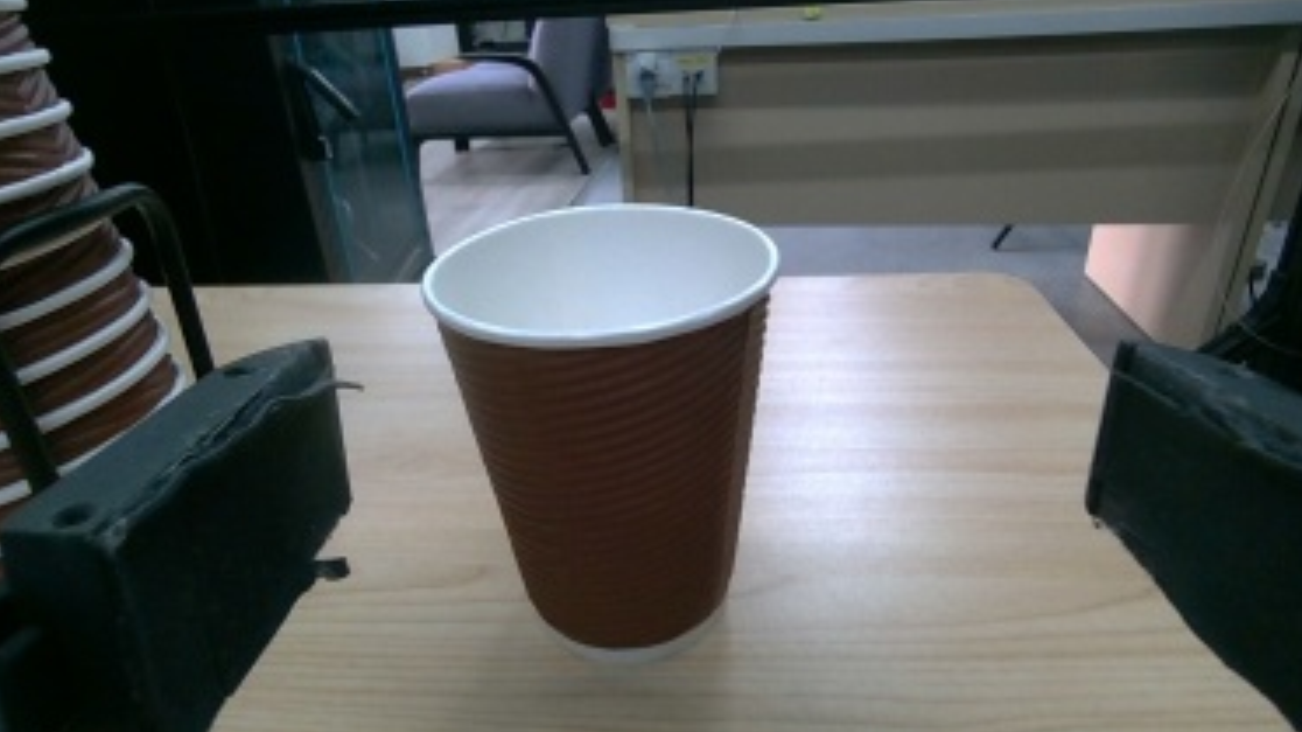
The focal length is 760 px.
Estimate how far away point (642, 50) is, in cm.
141.1
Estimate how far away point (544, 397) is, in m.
0.162
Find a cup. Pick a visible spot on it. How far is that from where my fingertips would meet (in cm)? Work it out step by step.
Where the fingertips would meet: pixel (712, 365), depth ≈ 11.2 cm
Cup: pixel (600, 429), depth ≈ 16.5 cm
Forward = object depth − fingertip depth = 16.5 − 11.2 = 5.3 cm
Right of the fingertips ≈ -2.0 cm
Down from the fingertips ≈ 1.7 cm
Total distance = √(forward² + right² + down²) = √(5.3² + (-2.0)² + 1.7²) = 5.9 cm
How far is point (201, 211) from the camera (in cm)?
133.5
